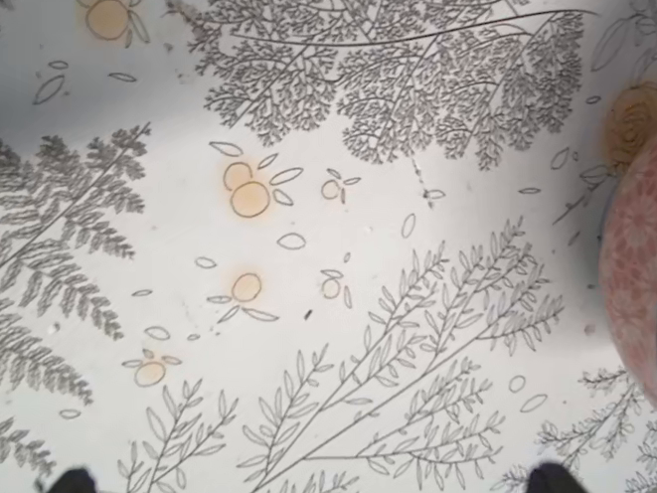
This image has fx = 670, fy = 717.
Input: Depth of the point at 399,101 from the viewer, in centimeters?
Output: Somewhere near 19.9 centimeters.
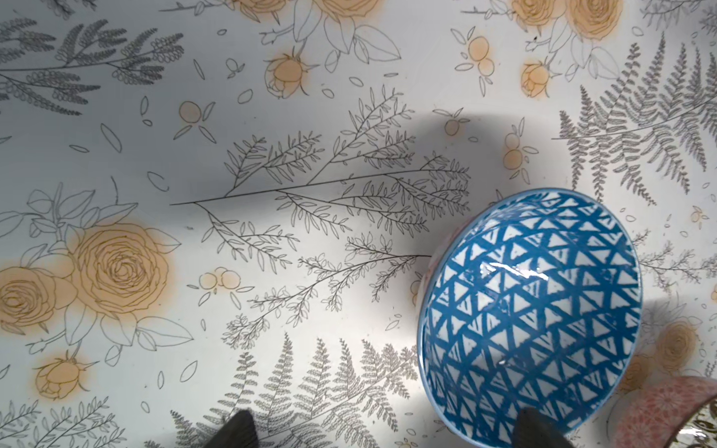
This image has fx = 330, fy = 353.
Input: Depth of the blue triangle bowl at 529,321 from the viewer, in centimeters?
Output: Somewhere near 19.1 centimeters.
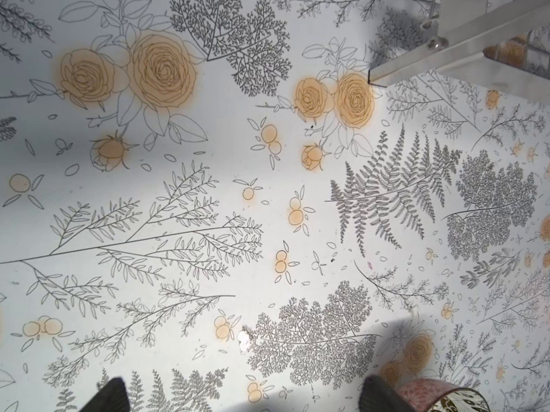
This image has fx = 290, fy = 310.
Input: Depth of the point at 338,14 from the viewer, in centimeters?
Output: Somewhere near 23.2 centimeters.
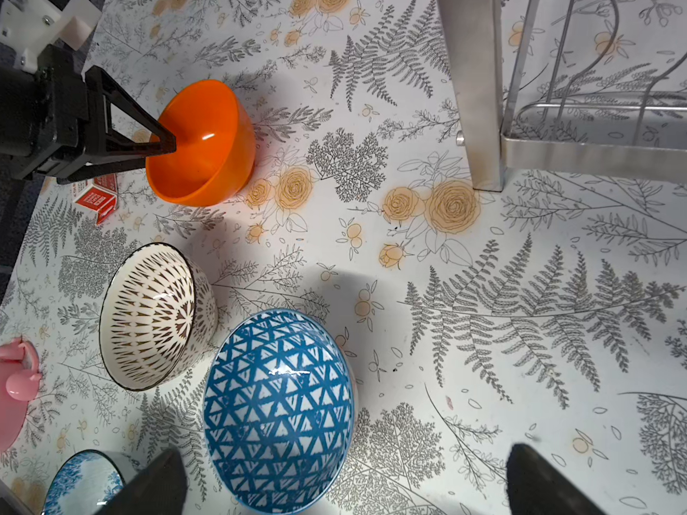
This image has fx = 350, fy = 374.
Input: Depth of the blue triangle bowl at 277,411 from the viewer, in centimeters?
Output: Somewhere near 26.5 centimeters.
